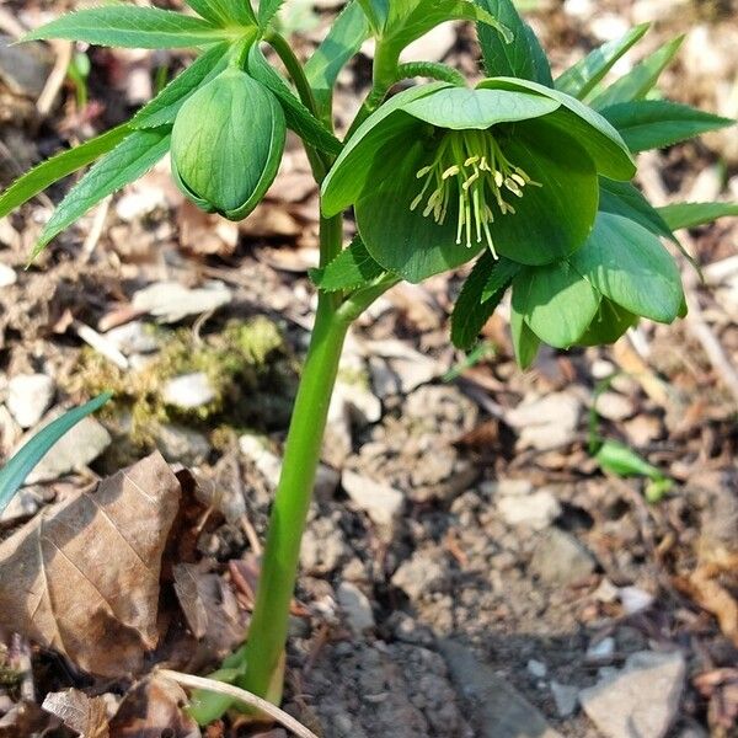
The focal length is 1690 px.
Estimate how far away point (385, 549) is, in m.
0.384
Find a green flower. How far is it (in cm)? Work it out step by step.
Position in the image: (475, 176)
Opposite edges: (322, 196), (630, 156)
Span in pixels = sqrt((630 - 322)**2 + (196 - 156)**2) = 311 px
True span ~ 4.9 cm
Distance from the camera = focal length * true span / span in pixels = 1690 * 4.9 / 311 = 26.6 cm
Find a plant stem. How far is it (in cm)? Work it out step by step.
Position in the image: (293, 502)
Opposite edges: (256, 690), (330, 303)
Span in pixels = sqrt((330 - 256)**2 + (690 - 303)**2) = 394 px
True span ~ 6.9 cm
Distance from the camera = focal length * true span / span in pixels = 1690 * 6.9 / 394 = 29.6 cm
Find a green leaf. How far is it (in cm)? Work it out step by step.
Position in the image: (129, 27)
Opposite edges: (26, 35), (223, 32)
Span in pixels = sqrt((223 - 26)**2 + (35 - 32)**2) = 197 px
True span ~ 3.1 cm
Distance from the camera = focal length * true span / span in pixels = 1690 * 3.1 / 197 = 26.6 cm
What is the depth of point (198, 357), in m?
0.383
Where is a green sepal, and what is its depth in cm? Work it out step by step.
Position in the image: (579, 127)
Opposite edges: (492, 78), (635, 169)
Span in pixels = sqrt((635 - 492)**2 + (169 - 78)**2) = 169 px
True span ~ 2.5 cm
Distance from the camera = focal length * true span / span in pixels = 1690 * 2.5 / 169 = 25.0 cm
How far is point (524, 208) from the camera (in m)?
0.268
